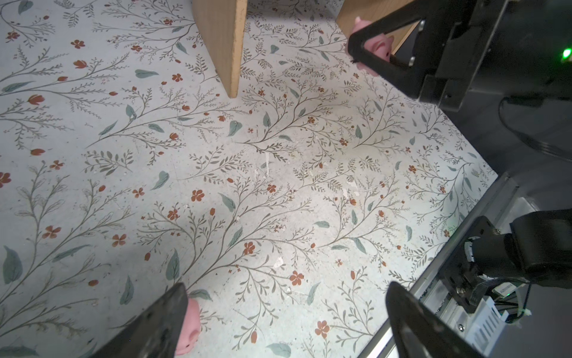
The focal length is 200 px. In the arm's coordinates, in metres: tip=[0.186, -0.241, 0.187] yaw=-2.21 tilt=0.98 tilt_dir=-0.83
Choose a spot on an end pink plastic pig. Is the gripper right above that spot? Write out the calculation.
End pink plastic pig: pixel (191, 323)
Spot straight below the gripper: (243, 293)
Error right in the picture ≈ -0.052 m
Error up in the picture ≈ -0.025 m
Picture right, in the arm's axes = (cos(yaw), sin(yaw)) = (cos(-2.21), sin(-2.21)) = (-0.597, -0.803)
Picture up, in the arm's axes = (-sin(yaw), cos(yaw)) = (0.803, -0.597)
Move = error right × picture right + error up × picture up = -0.052 × (-0.597, -0.803) + (-0.025) × (0.803, -0.597) = (0.011, 0.057) m
New position = tip + move = (0.186, -0.241) + (0.011, 0.057) = (0.197, -0.184) m
Distance to move = √(0.011² + 0.057²) = 0.058 m
Lined up (within 0.02 m)? 0.058 ≥ 0.02, so no
